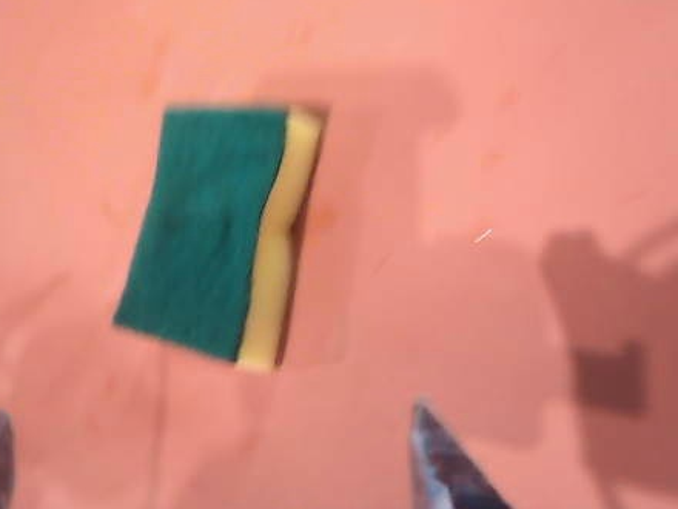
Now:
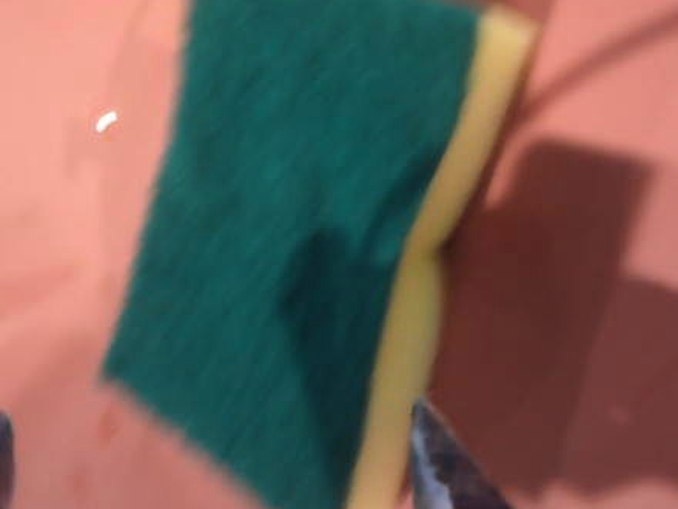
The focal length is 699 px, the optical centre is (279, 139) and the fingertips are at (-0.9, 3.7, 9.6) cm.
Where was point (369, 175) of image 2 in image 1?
[247, 187]
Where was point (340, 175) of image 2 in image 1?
[235, 191]
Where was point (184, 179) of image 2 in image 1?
[161, 207]
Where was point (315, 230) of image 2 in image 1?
[225, 218]
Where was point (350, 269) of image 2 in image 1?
[241, 230]
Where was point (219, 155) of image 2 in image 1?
[178, 193]
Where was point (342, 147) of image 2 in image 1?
[235, 178]
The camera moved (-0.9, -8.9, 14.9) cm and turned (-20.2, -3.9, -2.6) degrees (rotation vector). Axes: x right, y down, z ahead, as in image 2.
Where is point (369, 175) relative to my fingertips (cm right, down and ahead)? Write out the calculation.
In image 1: (247, 187)
Lens distortion: small
Without the rotation = (247, 187) rotated by (20.2, 3.9, 2.6) degrees = (298, -65)
Disparity in y = -65 - 175 = -240 px
Pixels from centre = -65 - 139 = -204 px
Depth = (focal length · move down - pixels from centre · move ahead) / disparity = (699 · (-8.9) - (-204) · 14.9) / (-240) = (-6221.1 - (-3039.6)) / (-240) = -3181.5 / (-240) = 13.3 cm
Right of the camera = (x - centre x) · depth / focal length = (369 - 279) · 13.3 / 699 = 1.7 cm
Down from the camera = (y - centre y) · depth / focal length = (175 - 139) · 13.3 / 699 = 0.7 cm
From the fingertips = (right, down, depth) - fingertips = (1.7, 0.7, 13.3) - (-0.9, 3.7, 9.6) = (2.6, -3.0, 3.7) cm
Would the fingertips close on that exact spot? no
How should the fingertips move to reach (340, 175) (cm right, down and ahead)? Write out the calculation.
In image 1: (235, 191)
Lens distortion: small
Without the rotation = (235, 191) rotated by (20.2, 3.9, 2.6) degrees = (286, -62)
Disparity in y = -62 - 175 = -237 px
Pixels from centre = -62 - 139 = -201 px
Depth = (focal length · move down - pixels from centre · move ahead) / disparity = (699 · (-8.9) - (-201) · 14.9) / (-237) = (-6221.1 - (-2994.9)) / (-237) = -3226.2 / (-237) = 13.6 cm
Right of the camera = (x - centre x) · depth / focal length = (340 - 279) · 13.6 / 699 = 1.2 cm
Down from the camera = (y - centre y) · depth / focal length = (175 - 139) · 13.6 / 699 = 0.7 cm
From the fingertips = (right, down, depth) - fingertips = (1.2, 0.7, 13.6) - (-0.9, 3.7, 9.6) = (2.1, -3.0, 4.0) cm
Would the fingertips close on that exact spot? no
